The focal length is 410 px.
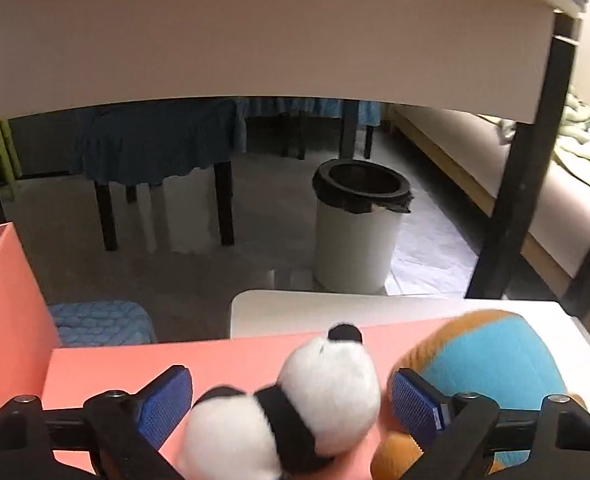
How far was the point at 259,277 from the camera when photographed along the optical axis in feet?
3.576

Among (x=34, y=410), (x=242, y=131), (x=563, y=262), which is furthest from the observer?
(x=242, y=131)

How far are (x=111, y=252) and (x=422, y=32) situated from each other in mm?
1072

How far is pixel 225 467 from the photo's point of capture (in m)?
0.149

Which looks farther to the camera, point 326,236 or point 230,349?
point 326,236

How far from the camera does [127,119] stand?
3.062 ft

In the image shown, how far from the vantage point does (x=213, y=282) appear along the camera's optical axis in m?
1.061

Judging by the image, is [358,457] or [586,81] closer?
[358,457]

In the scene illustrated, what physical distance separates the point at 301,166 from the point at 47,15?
1452 millimetres

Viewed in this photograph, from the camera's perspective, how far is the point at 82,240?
1.202 meters

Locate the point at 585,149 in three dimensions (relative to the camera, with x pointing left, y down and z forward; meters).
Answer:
(-0.808, -0.271, 0.921)

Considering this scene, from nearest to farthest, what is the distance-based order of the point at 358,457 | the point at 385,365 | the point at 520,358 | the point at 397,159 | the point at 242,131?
the point at 520,358 → the point at 358,457 → the point at 385,365 → the point at 242,131 → the point at 397,159

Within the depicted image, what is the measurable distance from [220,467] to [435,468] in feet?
0.375

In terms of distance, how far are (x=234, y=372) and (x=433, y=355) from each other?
0.121m

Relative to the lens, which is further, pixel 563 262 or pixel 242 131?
pixel 242 131

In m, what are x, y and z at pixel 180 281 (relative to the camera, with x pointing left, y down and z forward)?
(0.304, 0.107, 1.059)

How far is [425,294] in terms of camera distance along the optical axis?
1040 millimetres

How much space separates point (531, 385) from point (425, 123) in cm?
156.5

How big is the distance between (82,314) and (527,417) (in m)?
0.335

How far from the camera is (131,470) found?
6.2 centimetres

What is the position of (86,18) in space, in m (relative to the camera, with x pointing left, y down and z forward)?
(0.191, -0.210, 0.308)

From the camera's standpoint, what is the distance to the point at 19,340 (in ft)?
0.680

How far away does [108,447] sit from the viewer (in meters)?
0.070
